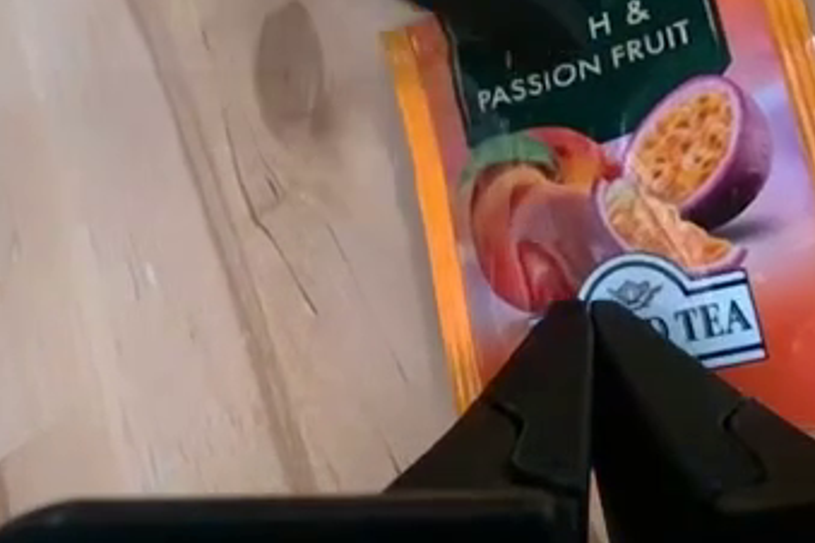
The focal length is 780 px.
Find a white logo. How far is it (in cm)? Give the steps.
Position in the image: (691, 320)
Edge pixels: (579, 293), (759, 324)
Size in pixels = sqrt((759 - 579)^2 + (324 - 293)^2) = 183 px
Real size: about 2.5 cm
Depth = focal length * real size / size in pixels = 780 * 2.5 / 183 = 10.7 cm
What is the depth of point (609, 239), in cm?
11.1
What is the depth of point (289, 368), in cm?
13.8
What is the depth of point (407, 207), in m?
0.134
